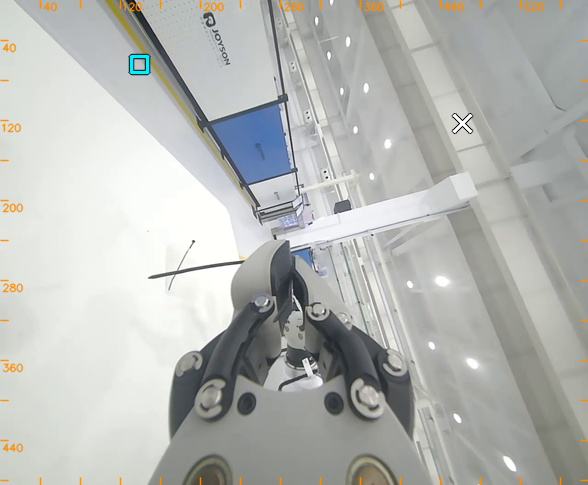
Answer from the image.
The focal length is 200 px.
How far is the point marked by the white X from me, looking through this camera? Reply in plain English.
Looks like 9.4 feet.
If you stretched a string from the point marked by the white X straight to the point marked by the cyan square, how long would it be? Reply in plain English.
Straight line: 12.2 feet.
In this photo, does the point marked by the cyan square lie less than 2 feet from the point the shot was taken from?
no
